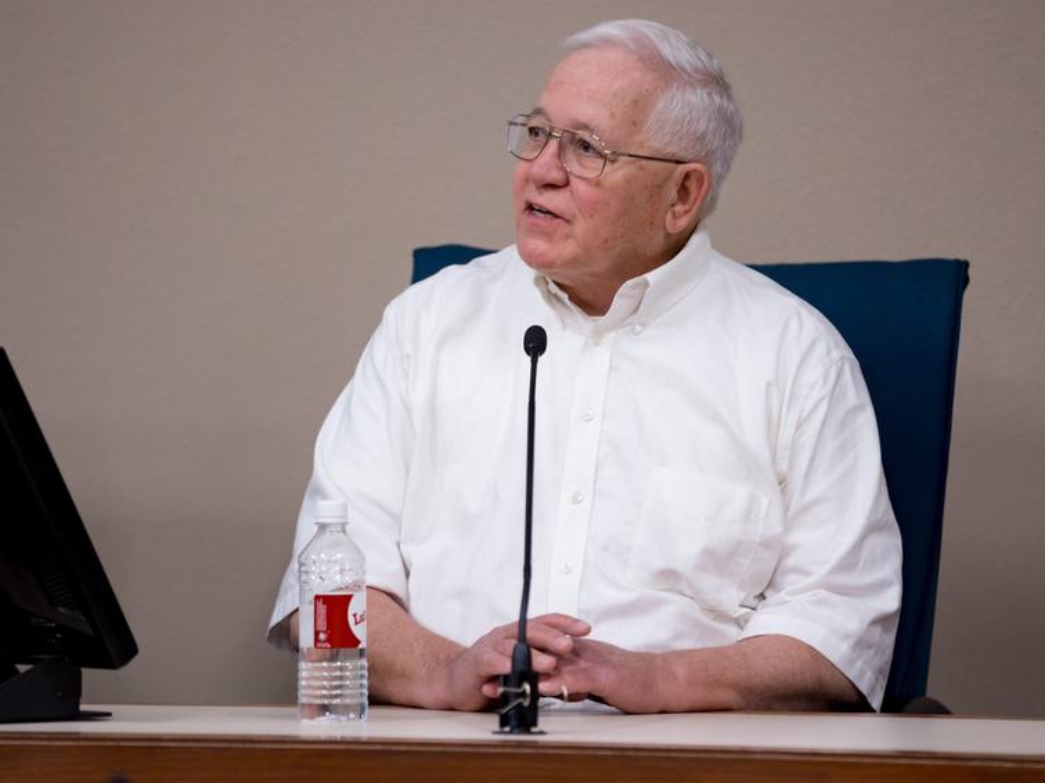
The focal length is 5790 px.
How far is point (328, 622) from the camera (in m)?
5.378
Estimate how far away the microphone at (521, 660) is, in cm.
525.2
